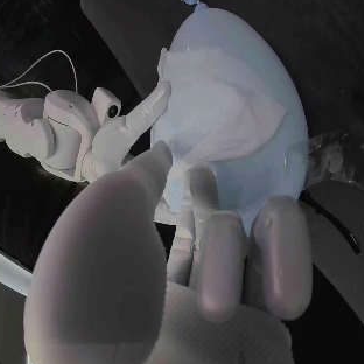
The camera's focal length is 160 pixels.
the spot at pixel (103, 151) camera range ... 17 centimeters
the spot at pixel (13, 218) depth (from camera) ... 74 centimeters
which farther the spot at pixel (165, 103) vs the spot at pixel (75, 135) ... the spot at pixel (75, 135)
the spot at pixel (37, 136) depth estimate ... 16 centimeters
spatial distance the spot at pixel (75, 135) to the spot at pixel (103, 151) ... 6 centimeters
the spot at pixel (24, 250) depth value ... 86 centimeters
